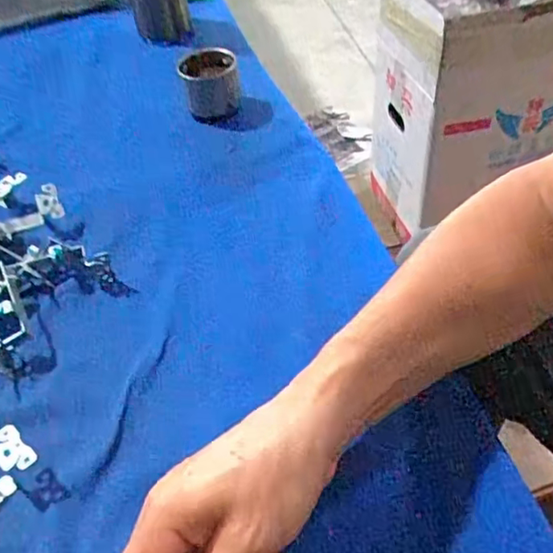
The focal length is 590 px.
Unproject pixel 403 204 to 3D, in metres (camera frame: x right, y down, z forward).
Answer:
(0.267, -0.152, 1.241)

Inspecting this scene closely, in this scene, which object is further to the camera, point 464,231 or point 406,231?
point 406,231

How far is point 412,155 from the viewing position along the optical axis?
3.828ft

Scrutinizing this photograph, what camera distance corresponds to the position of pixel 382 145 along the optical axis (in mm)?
1315

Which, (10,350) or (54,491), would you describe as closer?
(54,491)

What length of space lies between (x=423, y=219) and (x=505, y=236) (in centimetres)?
84.5

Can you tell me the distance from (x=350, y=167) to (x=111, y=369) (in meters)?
1.41

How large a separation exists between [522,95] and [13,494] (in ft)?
3.29

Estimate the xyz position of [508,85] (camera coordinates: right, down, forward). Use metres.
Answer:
(0.397, -0.327, 1.008)

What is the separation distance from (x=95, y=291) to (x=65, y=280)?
0.99 inches

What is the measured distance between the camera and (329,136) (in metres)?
1.84

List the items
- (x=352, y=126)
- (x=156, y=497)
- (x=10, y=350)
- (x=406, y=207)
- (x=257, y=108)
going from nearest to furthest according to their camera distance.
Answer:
1. (x=156, y=497)
2. (x=10, y=350)
3. (x=257, y=108)
4. (x=406, y=207)
5. (x=352, y=126)

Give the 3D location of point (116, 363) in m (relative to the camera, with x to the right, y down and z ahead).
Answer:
(-0.125, 0.069, 0.462)

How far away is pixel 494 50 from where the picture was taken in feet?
3.10

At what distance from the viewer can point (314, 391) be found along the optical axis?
0.30 meters

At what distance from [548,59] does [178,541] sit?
997 mm

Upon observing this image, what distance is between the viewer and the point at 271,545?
10.75 inches

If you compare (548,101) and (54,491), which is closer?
(54,491)

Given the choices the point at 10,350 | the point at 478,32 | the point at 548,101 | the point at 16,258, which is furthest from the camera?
the point at 548,101

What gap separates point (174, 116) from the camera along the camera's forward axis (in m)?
0.64

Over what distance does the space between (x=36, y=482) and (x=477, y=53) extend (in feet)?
2.90

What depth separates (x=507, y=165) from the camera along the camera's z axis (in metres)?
1.14

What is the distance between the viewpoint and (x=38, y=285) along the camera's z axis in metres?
0.47
